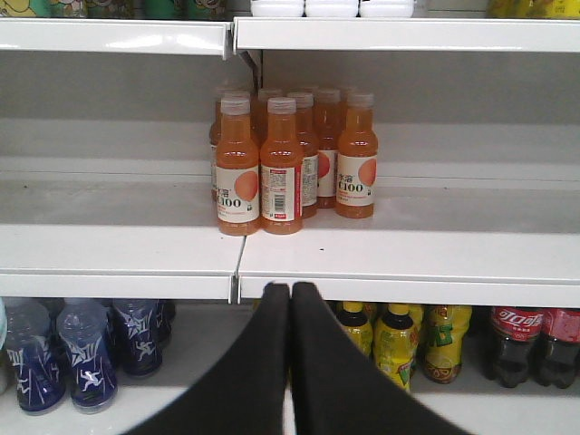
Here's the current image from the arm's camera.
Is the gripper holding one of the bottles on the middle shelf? No, the bottles on the middle shelf are standing on their own.
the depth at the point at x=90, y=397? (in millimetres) Roughly 718mm
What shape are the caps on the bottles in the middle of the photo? Round and flat-topped
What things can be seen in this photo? Shelves, bottles and a dark gripper
